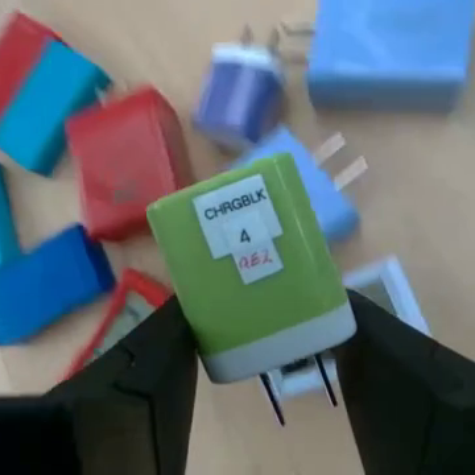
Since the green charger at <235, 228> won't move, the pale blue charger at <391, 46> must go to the left in the image to meet it.
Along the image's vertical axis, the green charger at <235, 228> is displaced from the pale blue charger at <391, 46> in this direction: down.
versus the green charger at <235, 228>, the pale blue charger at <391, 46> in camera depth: farther
